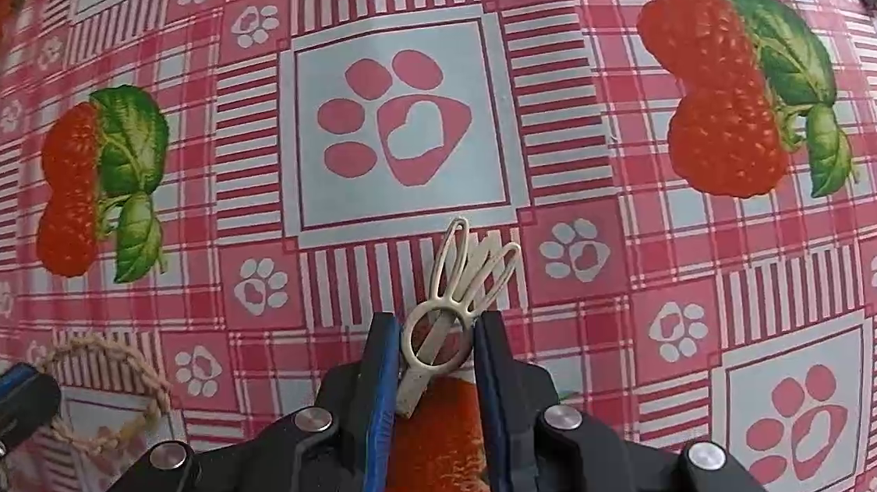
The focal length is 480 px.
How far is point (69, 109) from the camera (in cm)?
17.0
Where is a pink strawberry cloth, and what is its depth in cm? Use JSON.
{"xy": [447, 54], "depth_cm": 14.9}
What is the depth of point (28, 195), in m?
0.168
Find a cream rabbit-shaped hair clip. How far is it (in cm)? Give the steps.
Location: (461, 296)
Edge pixels: (400, 414), (487, 235)
Size in the image = sqrt((487 - 400)^2 + (414 - 235)^2) = 199 px
True size: about 5.7 cm
Distance from the camera = focal length * true size / size in the image = 480 * 5.7 / 199 = 13.7 cm
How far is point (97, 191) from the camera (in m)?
0.161
